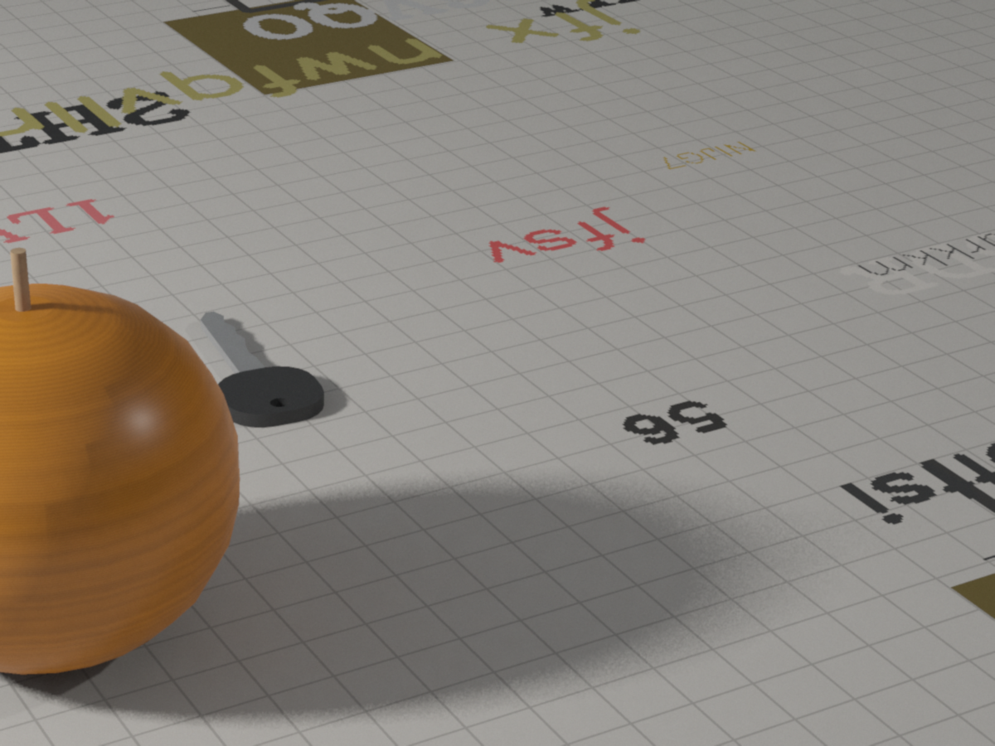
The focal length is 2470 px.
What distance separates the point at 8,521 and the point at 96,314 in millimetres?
40

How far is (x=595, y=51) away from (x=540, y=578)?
11.46 inches

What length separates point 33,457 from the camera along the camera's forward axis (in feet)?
1.245

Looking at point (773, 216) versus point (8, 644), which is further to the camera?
point (773, 216)

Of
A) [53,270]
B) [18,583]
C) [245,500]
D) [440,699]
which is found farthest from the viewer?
[53,270]

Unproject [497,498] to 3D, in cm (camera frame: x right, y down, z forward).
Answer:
(0.0, 2.4, 46.9)

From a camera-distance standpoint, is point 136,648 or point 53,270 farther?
point 53,270

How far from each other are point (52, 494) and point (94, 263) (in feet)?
0.640

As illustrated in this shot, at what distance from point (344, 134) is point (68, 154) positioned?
7.1cm

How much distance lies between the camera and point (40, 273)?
56.3 centimetres

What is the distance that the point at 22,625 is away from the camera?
388mm

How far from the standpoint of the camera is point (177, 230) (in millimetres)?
585

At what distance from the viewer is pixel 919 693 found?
41.0cm

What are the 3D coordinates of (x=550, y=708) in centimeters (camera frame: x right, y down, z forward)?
(0.9, 5.5, 40.6)

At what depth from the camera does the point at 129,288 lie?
55.5 cm

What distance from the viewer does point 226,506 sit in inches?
15.94

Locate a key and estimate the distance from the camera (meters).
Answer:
(260, 384), 0.506 meters

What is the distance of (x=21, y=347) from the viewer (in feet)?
1.275
